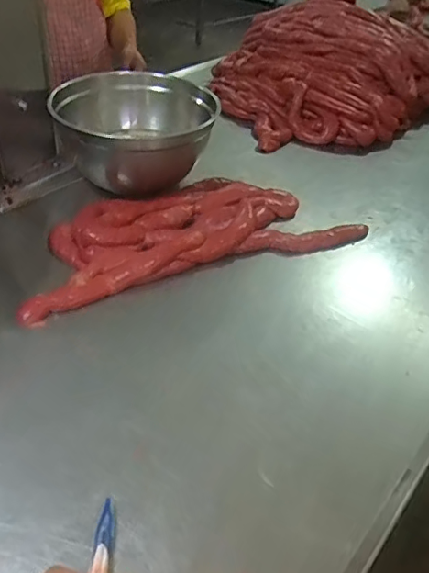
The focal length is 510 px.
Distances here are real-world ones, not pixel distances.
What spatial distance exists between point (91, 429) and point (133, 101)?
66.5 cm

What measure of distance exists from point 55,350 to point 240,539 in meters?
0.321

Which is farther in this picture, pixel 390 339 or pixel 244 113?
pixel 244 113

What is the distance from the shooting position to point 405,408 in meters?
0.637

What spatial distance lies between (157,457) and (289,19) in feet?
3.925

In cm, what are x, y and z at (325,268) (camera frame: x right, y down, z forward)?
(17.7, -2.9, 82.5)

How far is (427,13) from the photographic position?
2.175 metres

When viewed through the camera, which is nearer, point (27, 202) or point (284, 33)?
point (27, 202)

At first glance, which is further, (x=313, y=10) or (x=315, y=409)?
(x=313, y=10)

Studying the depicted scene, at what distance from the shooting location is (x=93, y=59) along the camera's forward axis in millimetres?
1258

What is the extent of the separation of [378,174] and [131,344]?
662 mm

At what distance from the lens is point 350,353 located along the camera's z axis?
27.68 inches

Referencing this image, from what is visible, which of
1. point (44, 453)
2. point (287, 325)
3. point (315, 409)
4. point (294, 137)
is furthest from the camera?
point (294, 137)

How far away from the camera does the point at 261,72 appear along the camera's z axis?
1270mm

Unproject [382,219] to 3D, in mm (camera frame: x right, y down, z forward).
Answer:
(308, -124, 951)

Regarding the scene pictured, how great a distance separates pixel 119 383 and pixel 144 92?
1.993ft

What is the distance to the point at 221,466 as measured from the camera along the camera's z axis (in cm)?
56.0

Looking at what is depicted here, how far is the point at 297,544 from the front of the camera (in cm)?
51.9

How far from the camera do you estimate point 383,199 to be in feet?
3.252

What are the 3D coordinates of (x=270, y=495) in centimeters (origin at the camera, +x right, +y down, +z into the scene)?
(5.7, 21.4, 54.4)

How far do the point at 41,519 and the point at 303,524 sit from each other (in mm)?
259

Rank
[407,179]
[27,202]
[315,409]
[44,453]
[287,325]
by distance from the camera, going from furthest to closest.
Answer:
[407,179], [27,202], [287,325], [315,409], [44,453]

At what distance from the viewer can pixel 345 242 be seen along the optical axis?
885 millimetres
